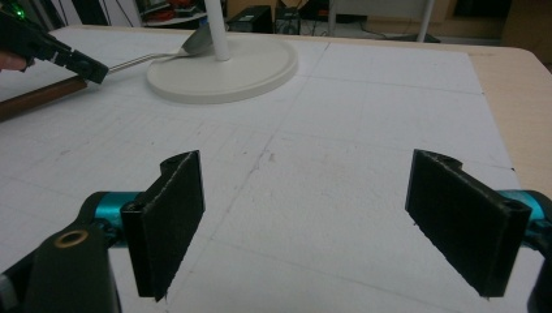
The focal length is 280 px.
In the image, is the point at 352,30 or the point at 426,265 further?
the point at 352,30

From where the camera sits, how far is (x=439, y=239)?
8.7 cm

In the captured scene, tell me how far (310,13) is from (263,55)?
278.9 centimetres

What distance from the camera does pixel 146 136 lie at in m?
0.28

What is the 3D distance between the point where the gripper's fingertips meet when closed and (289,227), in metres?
0.09

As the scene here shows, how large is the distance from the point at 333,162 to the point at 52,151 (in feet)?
0.87

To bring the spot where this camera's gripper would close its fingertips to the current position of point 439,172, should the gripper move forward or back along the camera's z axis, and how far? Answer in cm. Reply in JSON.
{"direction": "back", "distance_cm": 2.6}

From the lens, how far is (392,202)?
0.656 ft

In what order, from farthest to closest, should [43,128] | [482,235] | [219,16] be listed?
1. [219,16]
2. [43,128]
3. [482,235]

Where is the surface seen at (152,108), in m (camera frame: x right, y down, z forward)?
(-0.140, -0.054, 0.322)

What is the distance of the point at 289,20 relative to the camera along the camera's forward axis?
172.5cm

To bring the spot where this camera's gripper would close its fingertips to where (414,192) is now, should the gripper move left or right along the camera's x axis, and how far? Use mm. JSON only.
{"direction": "right", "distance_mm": 41}

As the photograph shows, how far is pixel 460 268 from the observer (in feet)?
0.26

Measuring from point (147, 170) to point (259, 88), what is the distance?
0.506 feet

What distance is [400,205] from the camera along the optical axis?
0.20 metres

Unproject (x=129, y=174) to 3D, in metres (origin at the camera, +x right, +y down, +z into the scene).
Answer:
(-0.124, 0.015, 0.239)

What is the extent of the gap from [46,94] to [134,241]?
1.222 feet

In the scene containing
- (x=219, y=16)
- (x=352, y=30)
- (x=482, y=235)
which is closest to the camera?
(x=482, y=235)

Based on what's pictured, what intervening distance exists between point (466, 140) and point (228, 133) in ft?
0.71

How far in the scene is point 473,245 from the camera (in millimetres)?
73

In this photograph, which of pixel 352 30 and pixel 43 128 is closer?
pixel 43 128

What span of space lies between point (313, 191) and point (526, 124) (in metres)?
0.23

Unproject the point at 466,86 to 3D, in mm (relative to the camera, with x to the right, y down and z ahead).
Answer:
(218, -79, 320)

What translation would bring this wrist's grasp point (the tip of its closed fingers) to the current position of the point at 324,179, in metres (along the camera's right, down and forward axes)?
(0.029, 0.012, 0.109)

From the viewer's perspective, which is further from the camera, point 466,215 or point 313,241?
point 313,241

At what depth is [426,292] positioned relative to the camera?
5.98 inches

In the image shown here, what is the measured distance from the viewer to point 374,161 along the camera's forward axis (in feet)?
0.77
